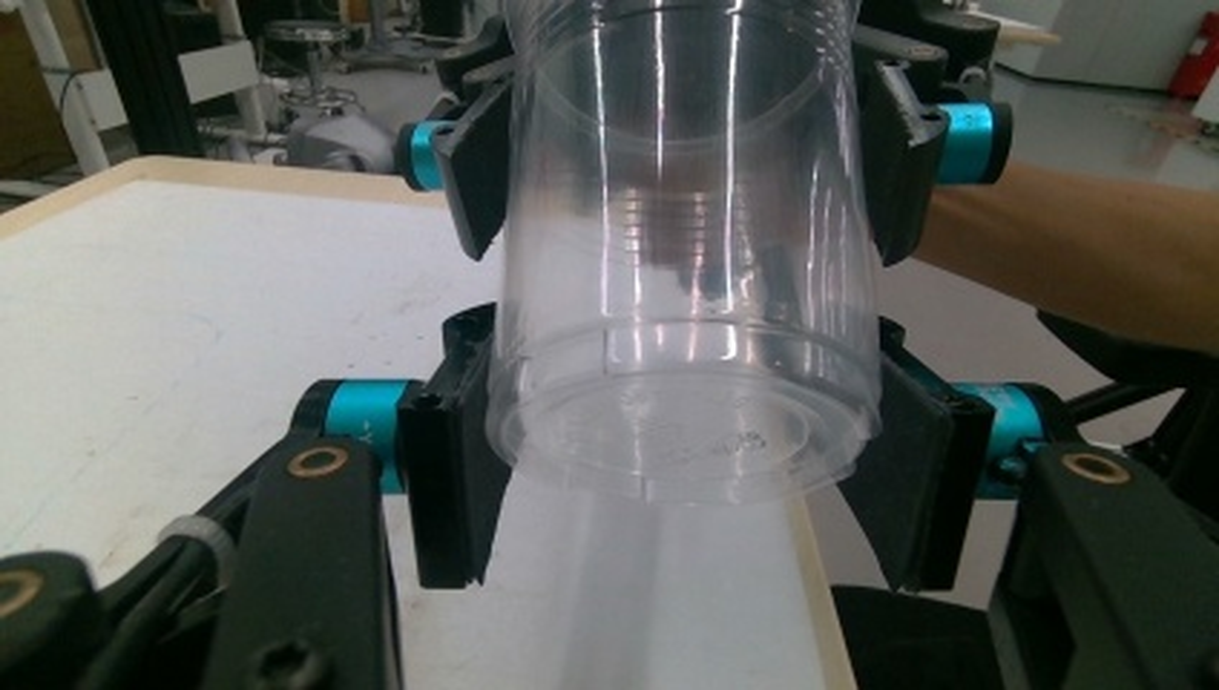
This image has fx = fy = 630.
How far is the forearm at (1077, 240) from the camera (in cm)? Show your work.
Actual size ≈ 6.3 cm
Edges: (1065, 316), (1088, 180)
Size in pixels = sqrt((1088 - 1065)^2 + (316 - 180)^2) = 138 px
Depth = focal length * actual size / size in pixels = 630 * 6.3 / 138 = 28.8 cm
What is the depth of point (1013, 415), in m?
0.08
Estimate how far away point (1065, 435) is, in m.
0.08
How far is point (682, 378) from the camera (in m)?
0.08
